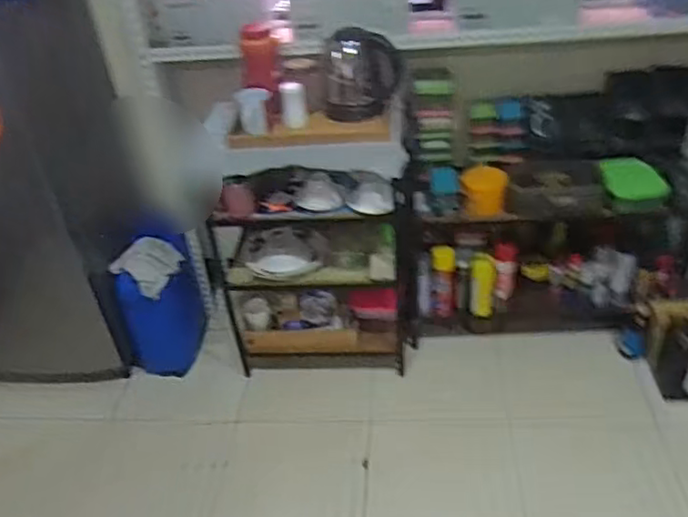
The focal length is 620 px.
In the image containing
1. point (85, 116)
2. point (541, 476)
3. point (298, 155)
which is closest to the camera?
point (298, 155)

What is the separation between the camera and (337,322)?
182.5cm

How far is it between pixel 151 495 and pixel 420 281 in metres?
0.943

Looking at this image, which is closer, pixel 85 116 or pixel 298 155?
pixel 298 155

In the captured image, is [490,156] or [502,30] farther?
[490,156]

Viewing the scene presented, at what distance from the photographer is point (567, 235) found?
182.7 cm

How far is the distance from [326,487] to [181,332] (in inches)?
26.52

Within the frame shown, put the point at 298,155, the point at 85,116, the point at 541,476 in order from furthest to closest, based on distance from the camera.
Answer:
the point at 541,476 → the point at 85,116 → the point at 298,155

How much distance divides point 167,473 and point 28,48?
3.727 feet

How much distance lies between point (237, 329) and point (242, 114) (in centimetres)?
65.0

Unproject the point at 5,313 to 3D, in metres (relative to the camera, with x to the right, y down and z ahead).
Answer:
(-1.008, 0.164, 1.860)

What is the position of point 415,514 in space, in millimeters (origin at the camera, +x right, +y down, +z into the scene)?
(175, 627, 1527)

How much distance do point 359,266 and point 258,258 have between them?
277 millimetres

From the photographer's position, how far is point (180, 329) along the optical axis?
192.7 cm

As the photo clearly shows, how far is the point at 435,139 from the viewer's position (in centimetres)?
171.1

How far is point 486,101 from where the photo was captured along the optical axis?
174.0 cm

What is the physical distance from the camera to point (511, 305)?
1912 millimetres

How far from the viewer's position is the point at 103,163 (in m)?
1.799

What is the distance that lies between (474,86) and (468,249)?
455 millimetres

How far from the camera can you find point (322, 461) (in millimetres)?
1639

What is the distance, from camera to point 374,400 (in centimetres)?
183.3

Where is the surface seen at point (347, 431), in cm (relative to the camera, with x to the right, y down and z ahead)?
(0.9, 46.4, 167.1)
